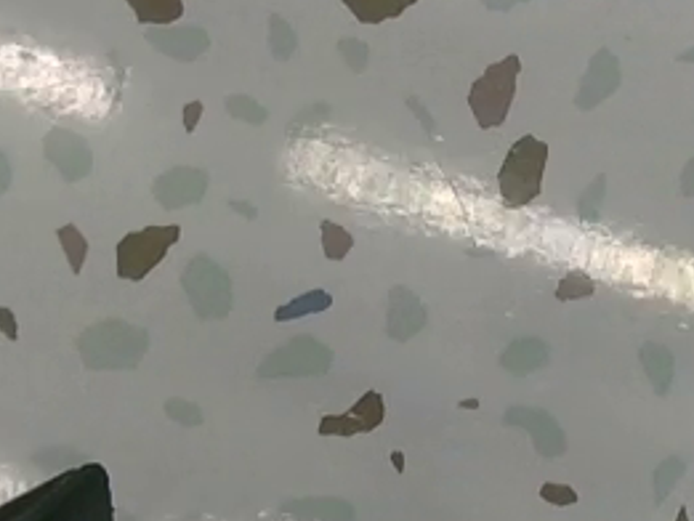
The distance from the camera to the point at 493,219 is 28.9 cm.
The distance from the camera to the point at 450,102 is 29.0 cm.
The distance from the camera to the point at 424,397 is 28.8 cm.
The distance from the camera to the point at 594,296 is 28.6 cm.
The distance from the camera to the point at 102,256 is 29.5 cm.
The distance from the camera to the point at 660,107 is 28.7 cm.
